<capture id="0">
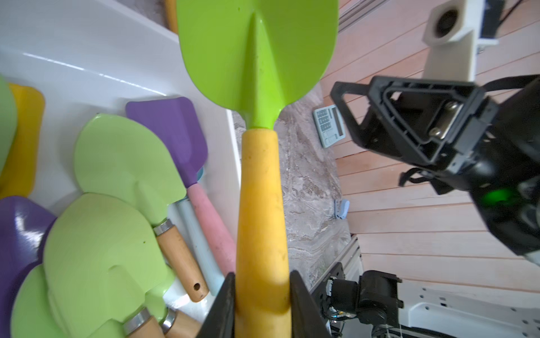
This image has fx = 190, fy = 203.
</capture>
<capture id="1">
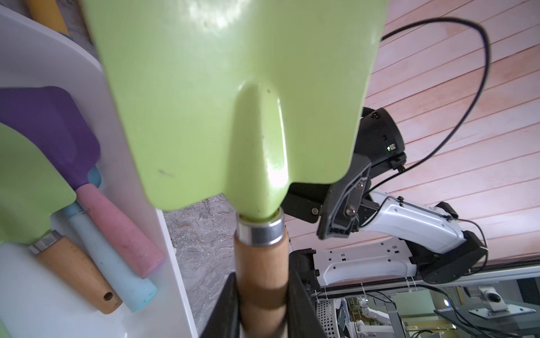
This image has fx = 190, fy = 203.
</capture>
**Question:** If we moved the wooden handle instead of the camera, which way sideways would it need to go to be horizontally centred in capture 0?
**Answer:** Right

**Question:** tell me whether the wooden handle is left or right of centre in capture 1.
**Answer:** Left

